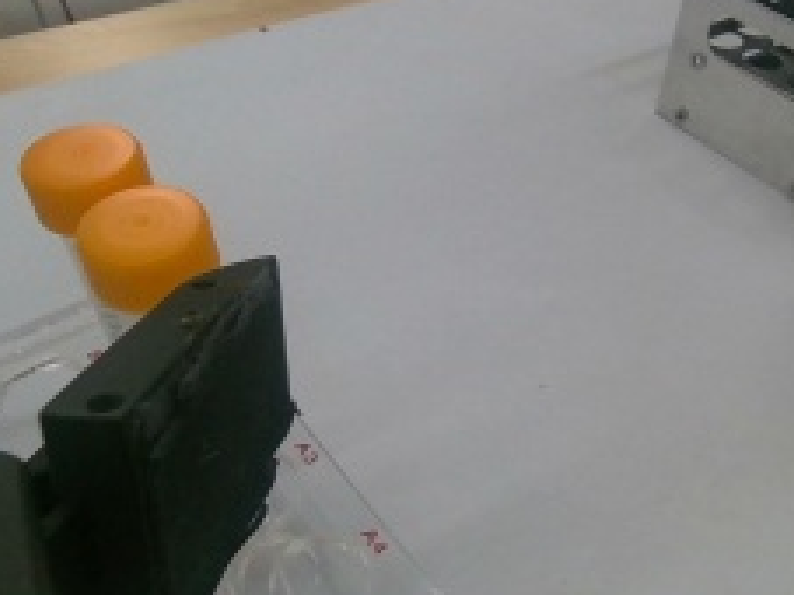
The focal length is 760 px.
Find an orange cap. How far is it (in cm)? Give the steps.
Pixel: (82, 162)
Edges: (33, 197), (136, 145)
Apparent size = sqrt((136 - 33)**2 + (197 - 145)**2) = 115 px
Actual size ~ 1.9 cm
Depth = focal length * actual size / apparent size = 760 * 1.9 / 115 = 12.6 cm
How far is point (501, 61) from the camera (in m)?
0.419
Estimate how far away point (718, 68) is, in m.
0.348
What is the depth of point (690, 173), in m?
0.356
